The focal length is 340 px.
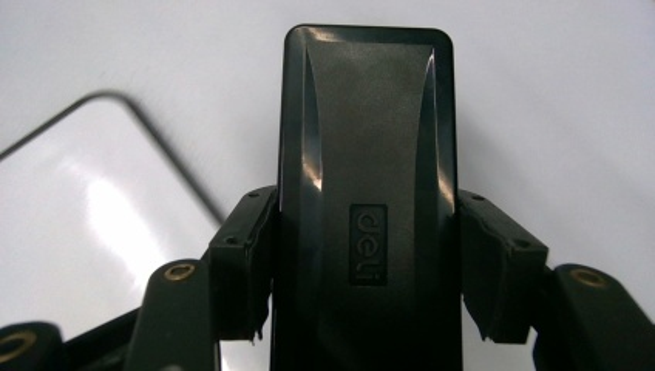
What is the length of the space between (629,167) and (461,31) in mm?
102

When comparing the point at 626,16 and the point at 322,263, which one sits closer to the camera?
the point at 322,263

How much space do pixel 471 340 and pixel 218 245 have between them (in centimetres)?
12.4

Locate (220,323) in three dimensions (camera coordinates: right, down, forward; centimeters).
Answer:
(-2.0, 2.6, 6.4)

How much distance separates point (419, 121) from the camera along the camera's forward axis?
3.20 inches

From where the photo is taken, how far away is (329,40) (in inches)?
3.37

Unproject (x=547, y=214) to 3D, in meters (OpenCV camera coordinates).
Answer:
(0.100, 0.013, 0.151)

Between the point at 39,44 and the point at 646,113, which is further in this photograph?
the point at 39,44

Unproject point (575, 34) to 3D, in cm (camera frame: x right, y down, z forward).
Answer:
(12.7, -7.7, 17.0)

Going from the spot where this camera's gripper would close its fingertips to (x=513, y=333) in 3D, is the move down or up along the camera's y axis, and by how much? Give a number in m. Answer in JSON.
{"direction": "down", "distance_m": 0.022}

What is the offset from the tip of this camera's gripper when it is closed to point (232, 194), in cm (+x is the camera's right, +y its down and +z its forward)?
(-5.3, -0.2, 4.5)

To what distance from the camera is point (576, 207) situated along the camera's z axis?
0.496 ft

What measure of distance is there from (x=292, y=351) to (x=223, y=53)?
15.5 cm

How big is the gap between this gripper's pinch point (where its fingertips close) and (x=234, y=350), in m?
0.078

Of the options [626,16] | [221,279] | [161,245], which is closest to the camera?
[221,279]

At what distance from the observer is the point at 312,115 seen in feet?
0.268

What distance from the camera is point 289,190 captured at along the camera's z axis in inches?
3.09

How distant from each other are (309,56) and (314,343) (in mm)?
68

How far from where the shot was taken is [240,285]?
0.061m

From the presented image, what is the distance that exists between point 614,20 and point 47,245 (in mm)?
296

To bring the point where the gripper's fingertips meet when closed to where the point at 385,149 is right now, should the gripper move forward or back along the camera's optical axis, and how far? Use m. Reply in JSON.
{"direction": "back", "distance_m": 0.033}

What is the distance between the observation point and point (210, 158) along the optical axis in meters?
0.162

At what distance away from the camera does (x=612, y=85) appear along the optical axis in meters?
0.164

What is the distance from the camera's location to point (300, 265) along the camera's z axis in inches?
2.92

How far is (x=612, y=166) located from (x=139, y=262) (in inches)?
8.67

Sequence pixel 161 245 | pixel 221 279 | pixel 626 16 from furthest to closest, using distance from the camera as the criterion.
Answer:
pixel 626 16
pixel 161 245
pixel 221 279

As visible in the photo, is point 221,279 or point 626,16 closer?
point 221,279
